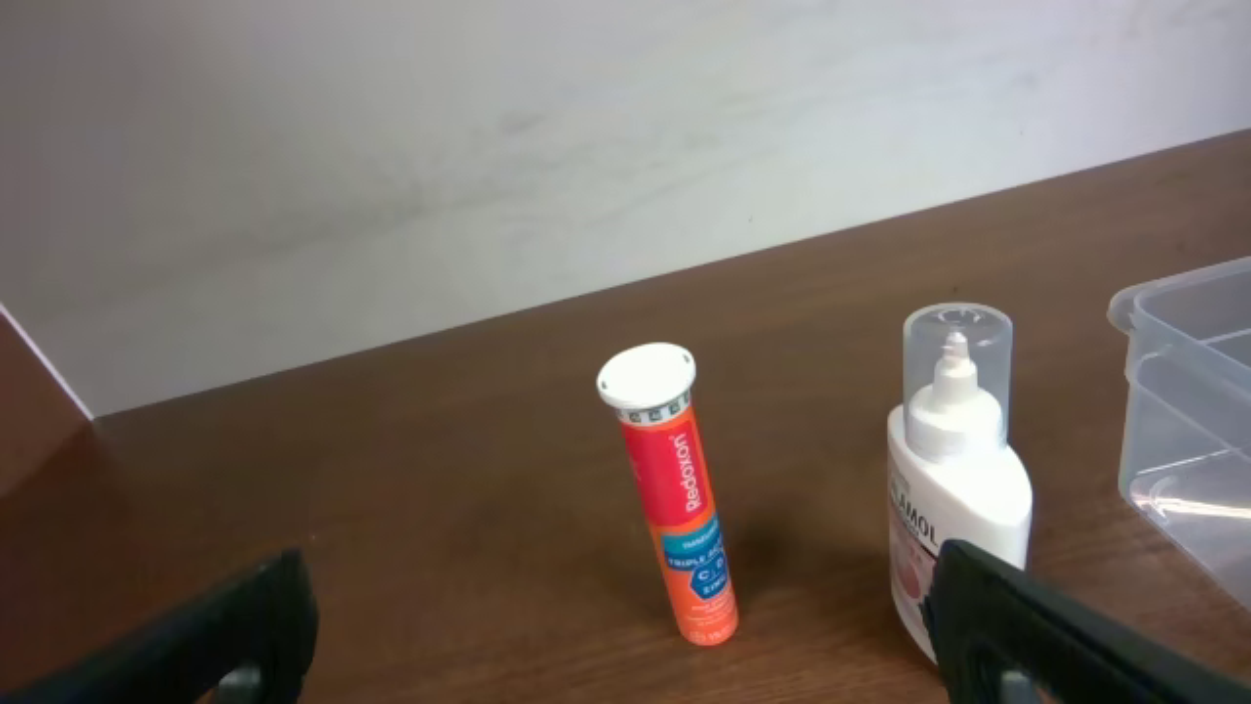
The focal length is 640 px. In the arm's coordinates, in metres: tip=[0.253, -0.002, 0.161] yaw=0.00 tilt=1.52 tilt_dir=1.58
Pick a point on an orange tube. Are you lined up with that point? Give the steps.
Orange tube: pixel (673, 519)
Going straight down, the gripper lands: below the picture
Error right in the picture ≈ -0.003 m
Error up in the picture ≈ 0.111 m
Picture right, in the arm's axes = (cos(yaw), sin(yaw)) = (cos(0.00), sin(0.00)) = (1.000, 0.000)
Picture up, in the arm's axes = (-sin(yaw), cos(yaw)) = (0.000, 1.000)
Move = error right * picture right + error up * picture up = -0.003 * (1.000, 0.000) + 0.111 * (0.000, 1.000) = (-0.003, 0.111) m
New position = tip + move = (0.253, -0.002) + (-0.003, 0.111) = (0.250, 0.109) m
Distance to move = sqrt((-0.003)^2 + 0.111^2) = 0.111 m
Lined up (within 0.02 m)? 0.111 >= 0.02, so no
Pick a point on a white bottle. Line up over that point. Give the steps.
White bottle: pixel (960, 487)
Going straight down, the gripper lands: below the picture
Error right in the picture ≈ 0.090 m
Error up in the picture ≈ 0.087 m
Picture right, in the arm's axes = (cos(yaw), sin(yaw)) = (cos(0.00), sin(0.00)) = (1.000, 0.000)
Picture up, in the arm's axes = (-sin(yaw), cos(yaw)) = (0.000, 1.000)
Move = error right * picture right + error up * picture up = 0.090 * (1.000, 0.000) + 0.087 * (0.000, 1.000) = (0.090, 0.087) m
New position = tip + move = (0.253, -0.002) + (0.090, 0.087) = (0.343, 0.085) m
Distance to move = sqrt(0.090^2 + 0.087^2) = 0.125 m
Lined up before the move (within 0.02 m)? 0.125 >= 0.02, so no
